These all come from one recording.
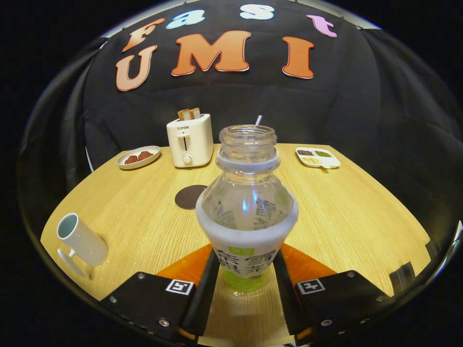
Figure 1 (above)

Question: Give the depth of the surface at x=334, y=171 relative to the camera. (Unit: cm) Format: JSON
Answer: {"answer_cm": 43.1}

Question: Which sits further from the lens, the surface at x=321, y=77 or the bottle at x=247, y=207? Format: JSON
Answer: {"answer": "surface at x=321, y=77"}

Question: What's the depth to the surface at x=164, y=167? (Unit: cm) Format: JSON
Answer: {"answer_cm": 51.6}

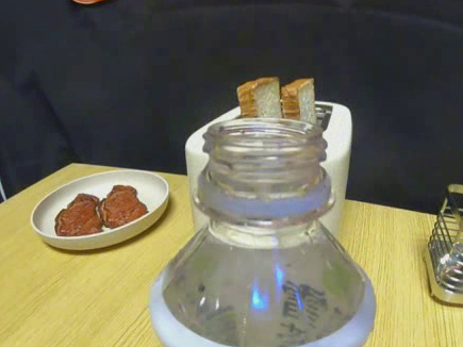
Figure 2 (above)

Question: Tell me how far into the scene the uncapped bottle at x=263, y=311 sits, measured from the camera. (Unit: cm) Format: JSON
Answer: {"answer_cm": 7.0}

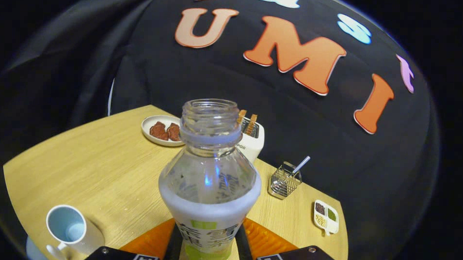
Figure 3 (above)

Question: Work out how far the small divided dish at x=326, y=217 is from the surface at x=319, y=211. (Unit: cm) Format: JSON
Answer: {"answer_cm": 3.9}

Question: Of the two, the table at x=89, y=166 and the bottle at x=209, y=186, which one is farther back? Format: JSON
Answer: {"answer": "table"}

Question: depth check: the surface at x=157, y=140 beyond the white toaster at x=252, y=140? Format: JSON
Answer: {"answer": true}

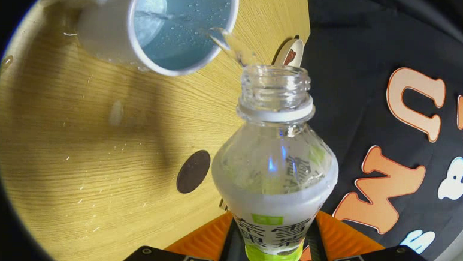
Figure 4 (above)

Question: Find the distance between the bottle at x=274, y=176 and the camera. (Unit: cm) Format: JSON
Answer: {"answer_cm": 7.8}

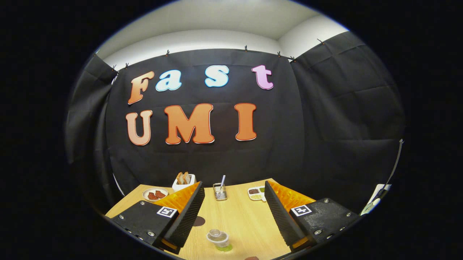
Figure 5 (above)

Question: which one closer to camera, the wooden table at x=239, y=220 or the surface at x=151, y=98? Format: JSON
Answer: {"answer": "wooden table at x=239, y=220"}

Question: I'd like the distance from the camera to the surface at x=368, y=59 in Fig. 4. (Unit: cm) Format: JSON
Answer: {"answer_cm": 62.7}

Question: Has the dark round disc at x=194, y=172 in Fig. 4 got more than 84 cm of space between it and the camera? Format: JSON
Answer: {"answer": false}

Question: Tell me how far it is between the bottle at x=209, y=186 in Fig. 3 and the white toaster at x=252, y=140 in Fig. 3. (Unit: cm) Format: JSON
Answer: {"answer_cm": 33.5}

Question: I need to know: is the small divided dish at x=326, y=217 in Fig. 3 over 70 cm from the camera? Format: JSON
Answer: {"answer": false}

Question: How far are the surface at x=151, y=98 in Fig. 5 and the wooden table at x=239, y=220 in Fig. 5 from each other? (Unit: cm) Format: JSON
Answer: {"answer_cm": 109.8}

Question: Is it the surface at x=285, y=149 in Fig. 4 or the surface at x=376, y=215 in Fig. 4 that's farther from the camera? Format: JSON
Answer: {"answer": "surface at x=376, y=215 in Fig. 4"}

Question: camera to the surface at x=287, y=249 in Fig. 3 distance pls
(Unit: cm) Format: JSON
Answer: {"answer_cm": 7.2}

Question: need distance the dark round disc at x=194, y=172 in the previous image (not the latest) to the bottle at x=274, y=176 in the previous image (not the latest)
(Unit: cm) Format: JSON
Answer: {"answer_cm": 36.6}

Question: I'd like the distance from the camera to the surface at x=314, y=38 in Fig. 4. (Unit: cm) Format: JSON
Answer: {"answer_cm": 73.5}

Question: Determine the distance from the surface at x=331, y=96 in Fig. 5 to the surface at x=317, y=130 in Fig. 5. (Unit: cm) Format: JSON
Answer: {"answer_cm": 32.3}

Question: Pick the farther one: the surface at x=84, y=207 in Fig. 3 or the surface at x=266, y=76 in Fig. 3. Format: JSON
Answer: {"answer": "surface at x=266, y=76 in Fig. 3"}

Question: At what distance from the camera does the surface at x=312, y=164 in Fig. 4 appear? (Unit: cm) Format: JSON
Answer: {"answer_cm": 7.9}

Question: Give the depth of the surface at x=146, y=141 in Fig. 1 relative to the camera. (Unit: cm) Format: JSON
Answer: {"answer_cm": 78.5}

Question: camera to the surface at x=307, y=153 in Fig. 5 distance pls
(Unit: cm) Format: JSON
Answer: {"answer_cm": 85.8}

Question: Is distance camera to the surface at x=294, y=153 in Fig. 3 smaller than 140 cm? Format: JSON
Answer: {"answer": true}

